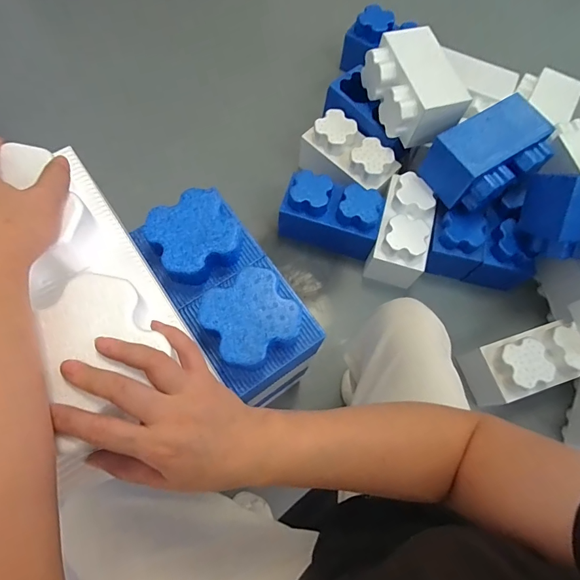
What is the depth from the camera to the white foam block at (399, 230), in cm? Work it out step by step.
Opposite edges: (415, 173), (382, 283)
True span across the line of sight ≈ 34.7 cm
Span in the image = √((415 - 382)² + (283 - 173)²) = 115 px
Focal length ≈ 380 px
Depth = focal length × true span / span in the image = 380 × 34.7 / 115 = 114.7 cm
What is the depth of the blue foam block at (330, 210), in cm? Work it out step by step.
Opposite edges: (283, 199), (378, 228)
True span across the line of sight ≈ 30.1 cm
Span in the image = √((378 - 283)² + (228 - 199)²) = 99 px
Depth = focal length × true span / span in the image = 380 × 30.1 / 99 = 115.5 cm
